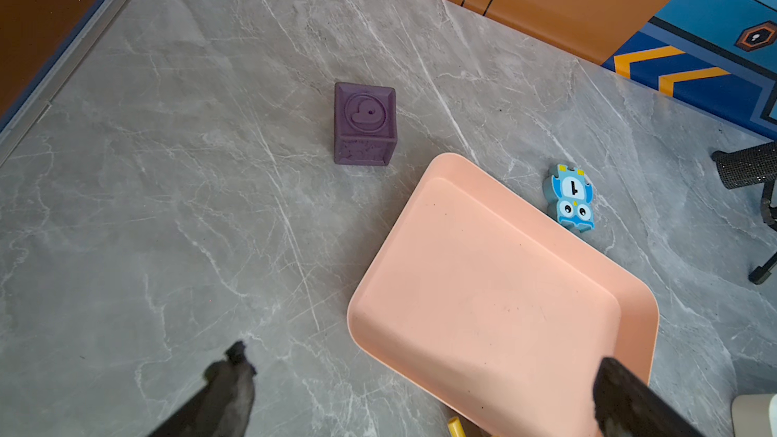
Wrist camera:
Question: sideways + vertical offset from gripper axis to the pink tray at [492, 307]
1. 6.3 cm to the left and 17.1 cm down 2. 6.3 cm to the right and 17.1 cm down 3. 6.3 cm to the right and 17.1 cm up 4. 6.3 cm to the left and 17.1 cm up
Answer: 2. 6.3 cm to the right and 17.1 cm down

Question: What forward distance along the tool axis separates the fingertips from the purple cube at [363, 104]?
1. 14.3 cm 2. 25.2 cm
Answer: 2. 25.2 cm

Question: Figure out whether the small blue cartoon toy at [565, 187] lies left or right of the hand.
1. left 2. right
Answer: 2. right

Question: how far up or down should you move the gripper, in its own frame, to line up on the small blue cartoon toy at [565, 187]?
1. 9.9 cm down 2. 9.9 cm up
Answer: 1. 9.9 cm down

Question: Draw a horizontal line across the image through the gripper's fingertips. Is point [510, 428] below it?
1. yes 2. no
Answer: 1. yes

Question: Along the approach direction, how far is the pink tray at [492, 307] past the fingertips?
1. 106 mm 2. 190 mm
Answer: 2. 190 mm

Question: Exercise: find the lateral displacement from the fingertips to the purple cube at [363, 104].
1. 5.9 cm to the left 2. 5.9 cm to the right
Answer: 1. 5.9 cm to the left

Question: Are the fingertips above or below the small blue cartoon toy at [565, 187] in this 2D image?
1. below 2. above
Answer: 1. below

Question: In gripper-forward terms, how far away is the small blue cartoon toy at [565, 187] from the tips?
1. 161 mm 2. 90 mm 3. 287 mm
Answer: 3. 287 mm

